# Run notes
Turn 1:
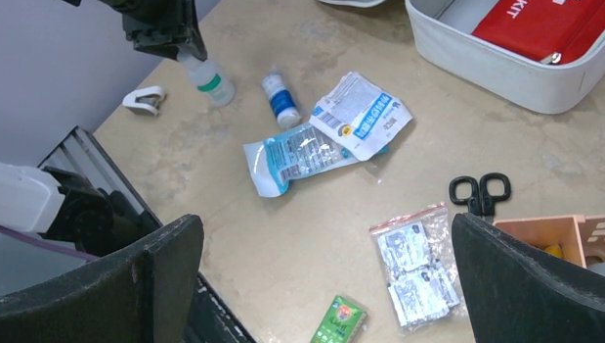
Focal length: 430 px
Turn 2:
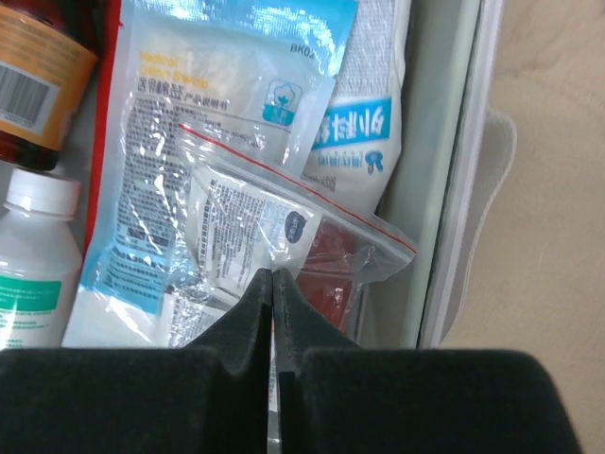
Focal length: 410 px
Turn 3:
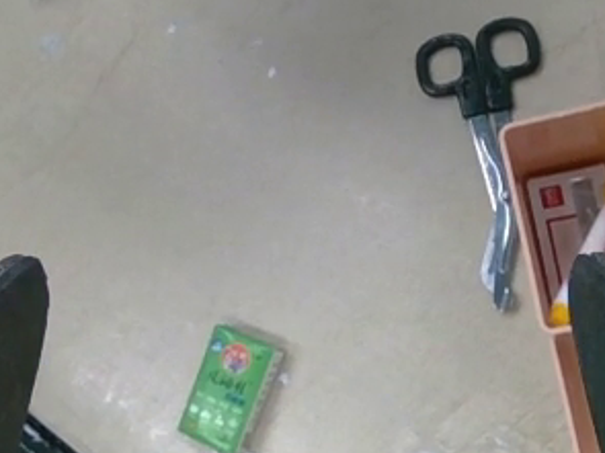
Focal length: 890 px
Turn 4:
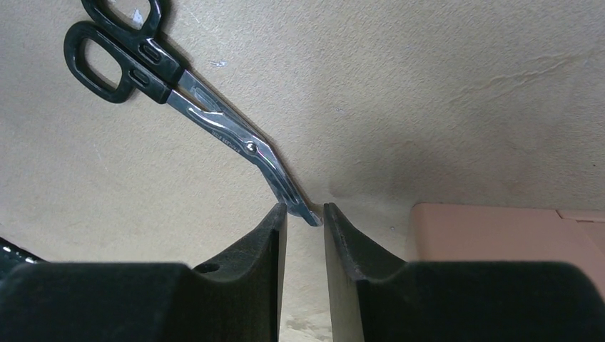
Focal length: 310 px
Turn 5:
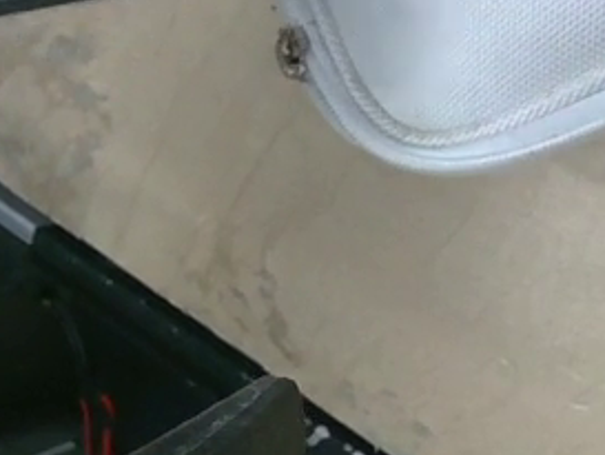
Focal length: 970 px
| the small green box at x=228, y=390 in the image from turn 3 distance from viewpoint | 44.7 centimeters |
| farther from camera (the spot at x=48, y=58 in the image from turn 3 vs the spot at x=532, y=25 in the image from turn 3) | The spot at x=48, y=58 in the image from turn 3 |
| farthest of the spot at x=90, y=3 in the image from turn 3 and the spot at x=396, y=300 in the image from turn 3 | The spot at x=90, y=3 in the image from turn 3 |
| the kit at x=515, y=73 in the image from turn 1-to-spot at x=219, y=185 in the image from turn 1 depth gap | 17.4 centimeters |
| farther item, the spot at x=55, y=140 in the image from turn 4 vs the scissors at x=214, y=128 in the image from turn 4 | The spot at x=55, y=140 in the image from turn 4 |
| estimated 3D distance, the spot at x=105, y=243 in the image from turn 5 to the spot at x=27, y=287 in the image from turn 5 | 4.2 centimeters |
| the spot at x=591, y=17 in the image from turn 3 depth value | 44.0 centimeters |
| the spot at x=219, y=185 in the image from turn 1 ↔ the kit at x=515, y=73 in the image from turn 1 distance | 39.5 centimeters |
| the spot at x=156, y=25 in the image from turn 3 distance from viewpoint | 52.3 centimeters |
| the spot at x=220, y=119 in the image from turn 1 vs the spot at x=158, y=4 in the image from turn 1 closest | The spot at x=158, y=4 in the image from turn 1 |
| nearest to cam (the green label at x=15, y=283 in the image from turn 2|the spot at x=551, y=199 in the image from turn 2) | The green label at x=15, y=283 in the image from turn 2 |
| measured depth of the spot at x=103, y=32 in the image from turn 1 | 72.3 centimeters |
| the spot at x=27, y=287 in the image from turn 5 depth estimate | 46.9 centimeters |
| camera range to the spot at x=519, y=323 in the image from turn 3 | 42.6 centimeters |
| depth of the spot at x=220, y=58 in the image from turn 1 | 71.0 centimeters |
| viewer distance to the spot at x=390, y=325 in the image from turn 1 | 42.7 centimeters |
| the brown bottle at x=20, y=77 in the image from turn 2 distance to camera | 16.2 centimeters |
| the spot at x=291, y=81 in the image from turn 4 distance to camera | 13.0 centimeters |
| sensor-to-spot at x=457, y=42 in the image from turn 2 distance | 13.7 centimeters |
